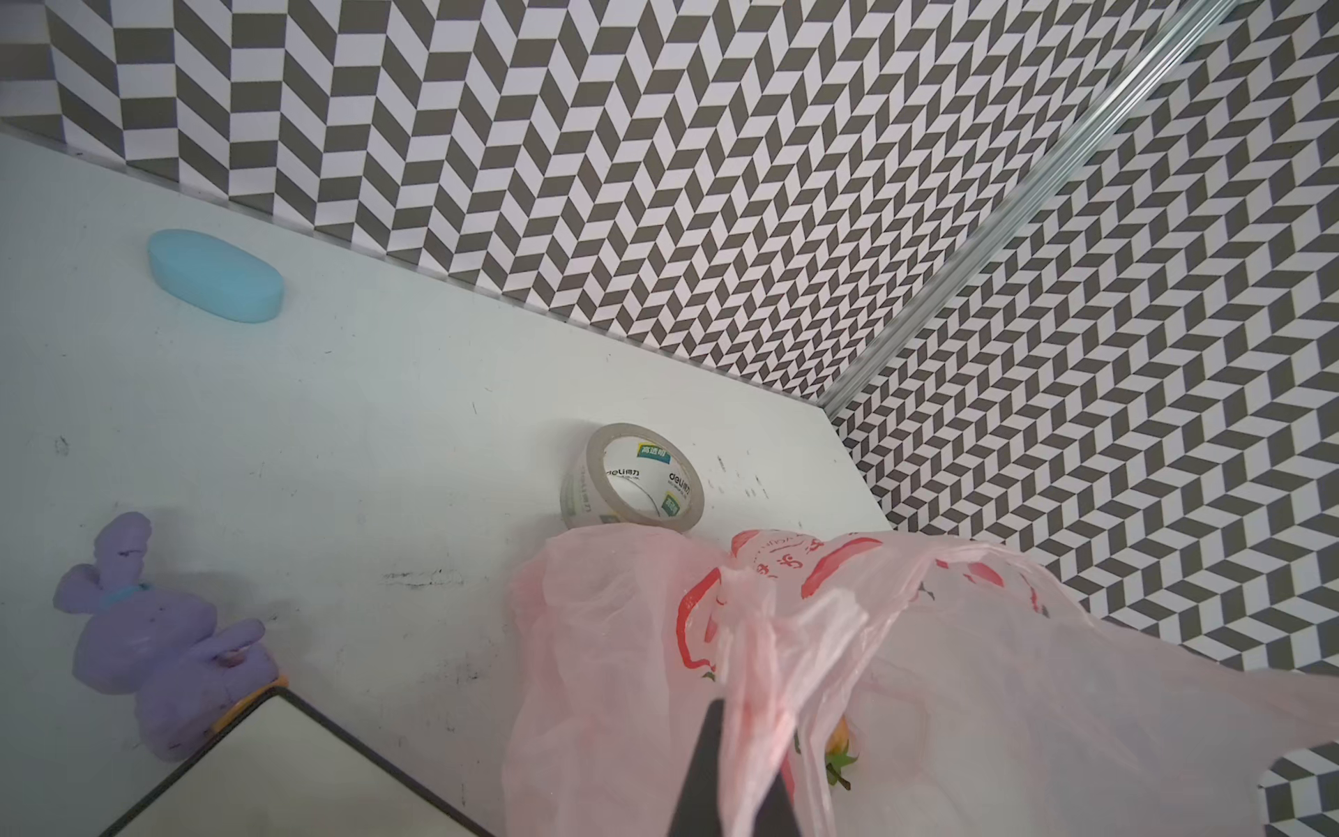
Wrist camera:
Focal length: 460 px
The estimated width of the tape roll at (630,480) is 4.2 inches.
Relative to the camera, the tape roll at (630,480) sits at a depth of 15.9 inches.
